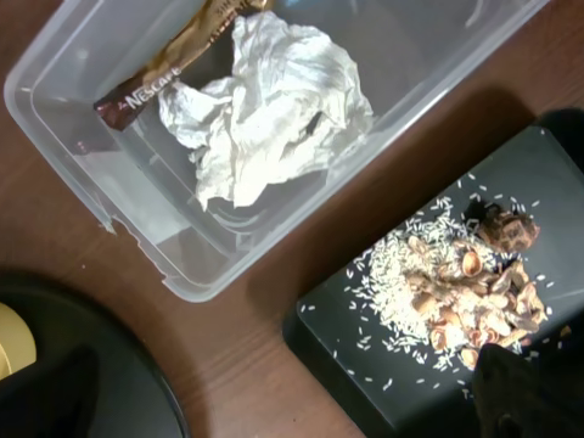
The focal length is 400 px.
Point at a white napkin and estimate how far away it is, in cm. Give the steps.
Pixel: (241, 121)
Endpoints: (180, 142), (350, 59)
Span in pixels = √((350 − 180)² + (142 − 59)²) = 189 px
Actual span ≈ 14.5 cm
Depth = focal length × actual span ÷ span in pixels = 400 × 14.5 ÷ 189 = 30.7 cm
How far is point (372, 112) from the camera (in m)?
0.306
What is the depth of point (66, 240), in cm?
37.0
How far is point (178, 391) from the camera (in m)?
0.379
